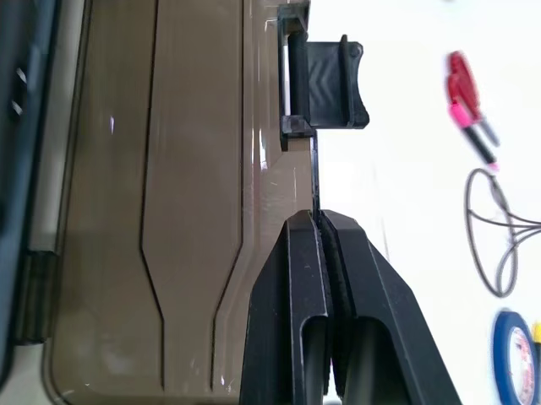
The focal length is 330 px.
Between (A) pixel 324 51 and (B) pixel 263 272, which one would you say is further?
(A) pixel 324 51

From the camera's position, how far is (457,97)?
15.62 inches

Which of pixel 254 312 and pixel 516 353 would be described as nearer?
pixel 254 312

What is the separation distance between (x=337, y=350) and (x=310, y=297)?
0.041 ft

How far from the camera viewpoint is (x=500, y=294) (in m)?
0.393

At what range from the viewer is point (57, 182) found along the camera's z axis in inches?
5.40

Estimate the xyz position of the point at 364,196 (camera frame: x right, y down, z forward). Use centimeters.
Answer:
(7.0, -0.4, 24.0)

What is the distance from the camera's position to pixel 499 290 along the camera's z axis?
0.393 meters

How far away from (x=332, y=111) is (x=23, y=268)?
0.124 meters

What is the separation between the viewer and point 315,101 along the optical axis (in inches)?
4.14

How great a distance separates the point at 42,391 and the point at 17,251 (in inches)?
2.07

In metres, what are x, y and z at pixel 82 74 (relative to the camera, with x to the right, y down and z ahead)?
(-0.084, -0.057, 0.149)

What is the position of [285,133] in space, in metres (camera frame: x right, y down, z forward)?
(0.005, -0.020, 0.101)

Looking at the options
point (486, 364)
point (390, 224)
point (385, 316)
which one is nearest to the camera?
point (385, 316)

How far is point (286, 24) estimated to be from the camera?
108 mm

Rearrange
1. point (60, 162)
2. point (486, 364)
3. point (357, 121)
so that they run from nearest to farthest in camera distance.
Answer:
point (357, 121)
point (60, 162)
point (486, 364)

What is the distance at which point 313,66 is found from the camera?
10.8 cm

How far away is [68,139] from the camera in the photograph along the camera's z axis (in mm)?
143

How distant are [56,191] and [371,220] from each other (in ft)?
0.638

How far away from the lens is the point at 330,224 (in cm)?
8.1

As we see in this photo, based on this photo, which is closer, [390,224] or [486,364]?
[390,224]

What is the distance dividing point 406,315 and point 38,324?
0.130 m
